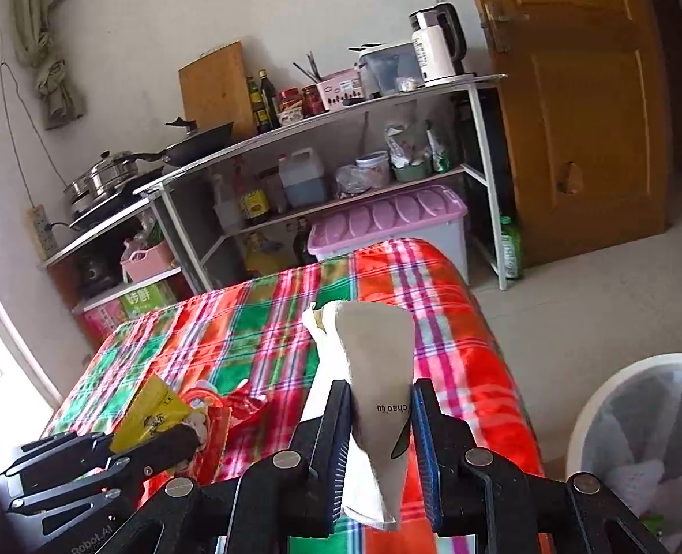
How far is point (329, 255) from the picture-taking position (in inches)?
43.99

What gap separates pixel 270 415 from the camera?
0.277 m

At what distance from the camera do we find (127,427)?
156 millimetres

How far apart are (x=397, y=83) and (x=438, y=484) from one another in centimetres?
120.5

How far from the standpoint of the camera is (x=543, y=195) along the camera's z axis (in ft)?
3.522

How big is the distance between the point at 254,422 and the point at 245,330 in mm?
154

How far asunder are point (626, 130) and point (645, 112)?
13.6 cm

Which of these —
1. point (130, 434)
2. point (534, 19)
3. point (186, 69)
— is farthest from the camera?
point (186, 69)

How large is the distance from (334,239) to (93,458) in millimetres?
1024

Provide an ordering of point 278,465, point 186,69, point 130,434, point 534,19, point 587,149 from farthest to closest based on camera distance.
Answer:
point 186,69, point 587,149, point 534,19, point 130,434, point 278,465

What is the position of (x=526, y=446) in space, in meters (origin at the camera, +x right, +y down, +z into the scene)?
(0.115, 0.106, 0.182)

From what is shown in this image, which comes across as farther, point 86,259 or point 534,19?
point 86,259

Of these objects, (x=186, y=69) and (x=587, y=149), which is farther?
(x=186, y=69)

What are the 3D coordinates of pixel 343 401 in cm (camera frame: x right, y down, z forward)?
(0.0, 3.7, 10.3)

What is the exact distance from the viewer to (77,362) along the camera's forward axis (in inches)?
46.56

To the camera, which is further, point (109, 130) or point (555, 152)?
point (109, 130)

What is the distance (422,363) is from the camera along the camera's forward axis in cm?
27.5

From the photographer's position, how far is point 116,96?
1246mm

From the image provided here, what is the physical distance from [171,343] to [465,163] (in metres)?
1.164

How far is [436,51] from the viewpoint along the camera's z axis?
0.793 m

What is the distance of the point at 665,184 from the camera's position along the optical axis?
972 mm

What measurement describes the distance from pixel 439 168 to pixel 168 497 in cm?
131.0

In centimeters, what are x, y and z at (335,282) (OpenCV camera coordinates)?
(-0.7, 0.7, 44.5)
